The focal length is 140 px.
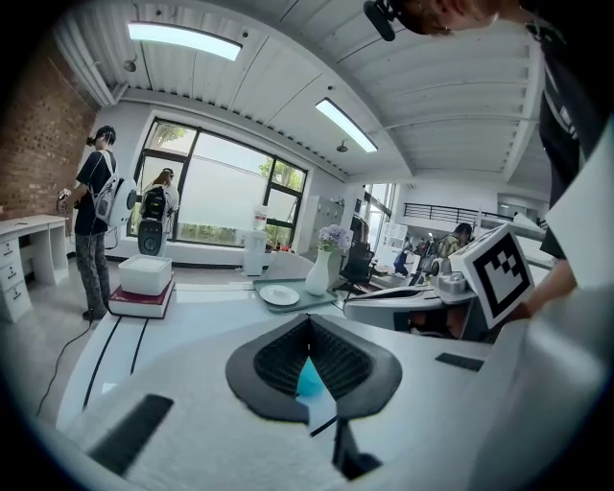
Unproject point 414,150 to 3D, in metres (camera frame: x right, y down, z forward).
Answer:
(1.948, -1.687, 2.004)

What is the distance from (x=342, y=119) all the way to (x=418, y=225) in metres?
7.887

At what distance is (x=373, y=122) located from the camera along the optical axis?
153.1 cm

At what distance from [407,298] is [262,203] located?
333.8 centimetres

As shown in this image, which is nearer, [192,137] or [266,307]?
[266,307]

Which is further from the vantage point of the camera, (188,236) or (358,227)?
(358,227)

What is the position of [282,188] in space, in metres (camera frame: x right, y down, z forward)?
(-0.588, -1.316, 3.338)

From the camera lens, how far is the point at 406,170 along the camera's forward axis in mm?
2474

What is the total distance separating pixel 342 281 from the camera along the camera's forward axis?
2943 millimetres

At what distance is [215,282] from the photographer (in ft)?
6.833

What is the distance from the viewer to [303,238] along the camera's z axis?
11.106ft

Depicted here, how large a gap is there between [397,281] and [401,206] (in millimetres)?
5888

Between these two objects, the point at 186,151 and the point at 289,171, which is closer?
the point at 186,151

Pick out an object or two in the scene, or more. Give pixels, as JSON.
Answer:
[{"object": "blue trash", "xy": [310, 381]}]

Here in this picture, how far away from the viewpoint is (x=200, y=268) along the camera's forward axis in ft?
7.722

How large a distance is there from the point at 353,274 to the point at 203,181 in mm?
3301

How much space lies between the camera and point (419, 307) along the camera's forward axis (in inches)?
4.09

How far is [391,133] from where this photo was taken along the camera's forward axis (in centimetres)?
173.8
